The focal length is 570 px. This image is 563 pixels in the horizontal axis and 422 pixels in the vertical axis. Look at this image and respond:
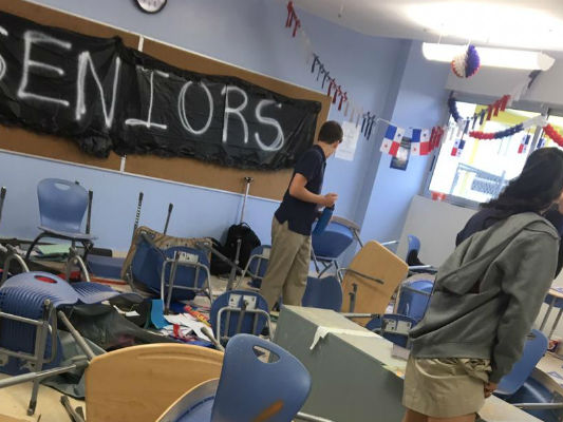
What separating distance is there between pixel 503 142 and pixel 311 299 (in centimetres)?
425

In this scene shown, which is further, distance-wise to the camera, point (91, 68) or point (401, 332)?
point (91, 68)

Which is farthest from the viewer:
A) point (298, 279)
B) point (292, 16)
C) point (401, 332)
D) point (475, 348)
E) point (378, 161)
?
point (378, 161)

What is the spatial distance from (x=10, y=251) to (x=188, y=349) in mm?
1847

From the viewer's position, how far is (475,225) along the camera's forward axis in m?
2.35

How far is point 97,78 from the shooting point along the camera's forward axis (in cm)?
492

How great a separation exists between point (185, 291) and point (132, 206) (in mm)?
1492

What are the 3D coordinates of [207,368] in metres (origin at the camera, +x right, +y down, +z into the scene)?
(-0.24, 0.51, 1.85)

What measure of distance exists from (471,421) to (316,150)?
1.98 m

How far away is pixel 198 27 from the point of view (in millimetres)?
5405

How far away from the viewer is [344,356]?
8.15 ft

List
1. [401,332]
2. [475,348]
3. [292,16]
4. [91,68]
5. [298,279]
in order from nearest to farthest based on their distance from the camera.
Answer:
1. [475,348]
2. [401,332]
3. [298,279]
4. [91,68]
5. [292,16]

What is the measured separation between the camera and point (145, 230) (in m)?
4.34

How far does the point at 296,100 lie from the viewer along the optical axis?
20.5 feet

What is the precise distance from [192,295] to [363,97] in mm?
3557

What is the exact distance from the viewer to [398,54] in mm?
6938

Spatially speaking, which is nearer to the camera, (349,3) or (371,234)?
(349,3)

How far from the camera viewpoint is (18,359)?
105 inches

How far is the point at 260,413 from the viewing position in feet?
5.40

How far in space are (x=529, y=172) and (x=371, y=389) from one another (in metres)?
1.07

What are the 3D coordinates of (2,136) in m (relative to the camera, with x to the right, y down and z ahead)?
(-2.27, -0.61, 4.58)

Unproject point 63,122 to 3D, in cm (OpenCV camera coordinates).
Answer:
(-185, -75, 479)

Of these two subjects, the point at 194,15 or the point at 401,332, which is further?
the point at 194,15
